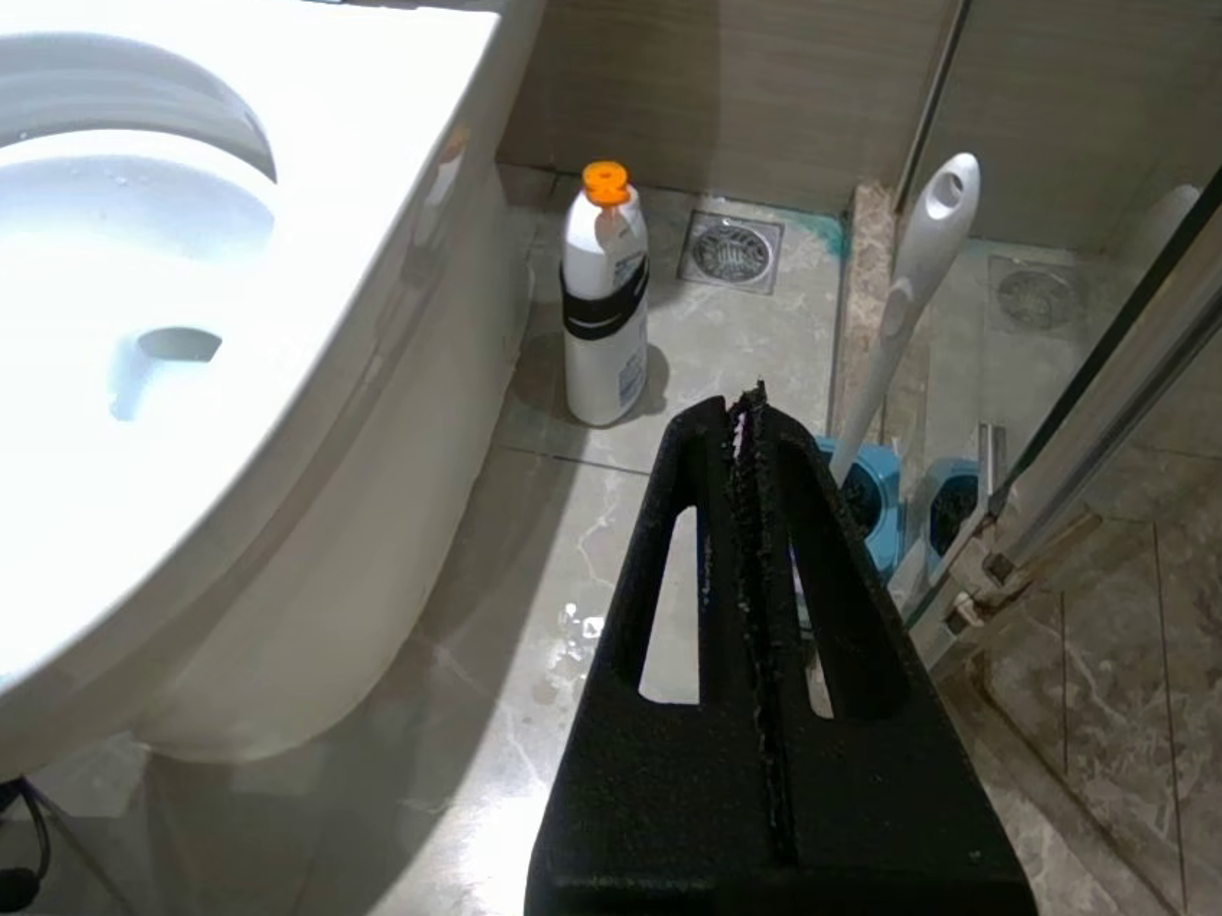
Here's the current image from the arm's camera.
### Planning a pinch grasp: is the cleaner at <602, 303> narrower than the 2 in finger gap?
no

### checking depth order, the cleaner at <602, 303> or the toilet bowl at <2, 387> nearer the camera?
the toilet bowl

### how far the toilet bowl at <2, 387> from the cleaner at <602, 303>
about 15.6 in

